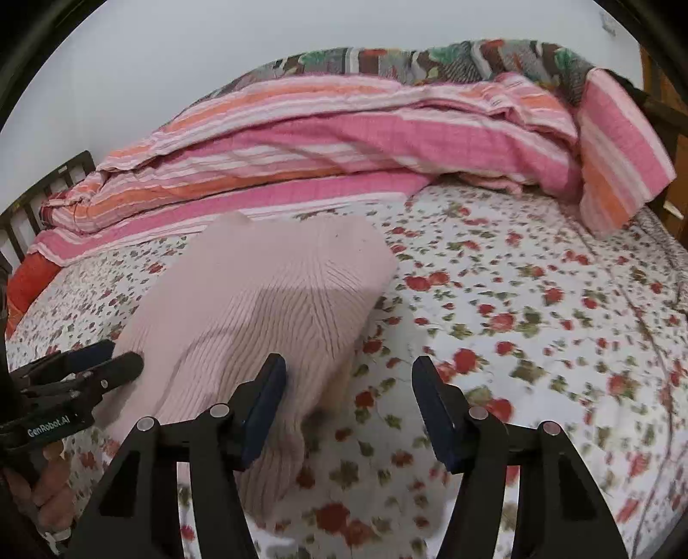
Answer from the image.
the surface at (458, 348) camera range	6.5 inches
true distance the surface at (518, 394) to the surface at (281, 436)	5.3 inches
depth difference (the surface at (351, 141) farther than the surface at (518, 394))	9.0 inches
